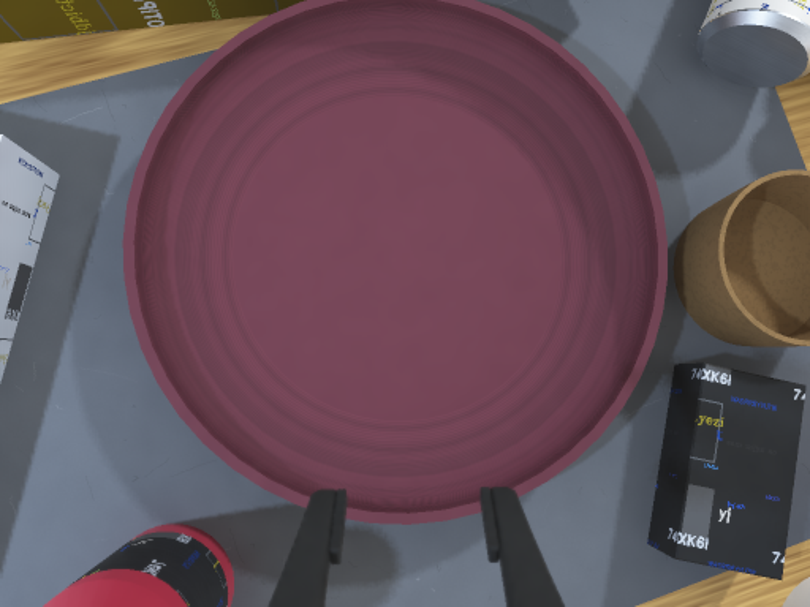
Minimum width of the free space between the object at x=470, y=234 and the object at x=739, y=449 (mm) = 24 mm
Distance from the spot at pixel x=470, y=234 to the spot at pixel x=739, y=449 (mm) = 150 mm
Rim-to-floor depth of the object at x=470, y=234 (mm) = 26 mm
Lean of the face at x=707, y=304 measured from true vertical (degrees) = 3°
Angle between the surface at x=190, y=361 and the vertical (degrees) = 55°
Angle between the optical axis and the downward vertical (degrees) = 8°
